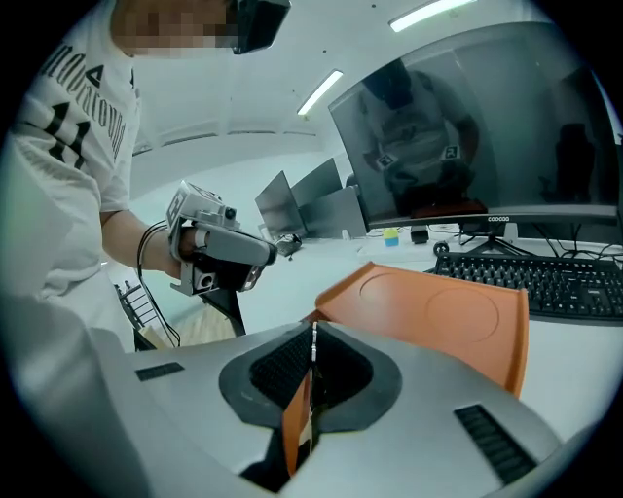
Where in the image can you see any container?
(438, 310)

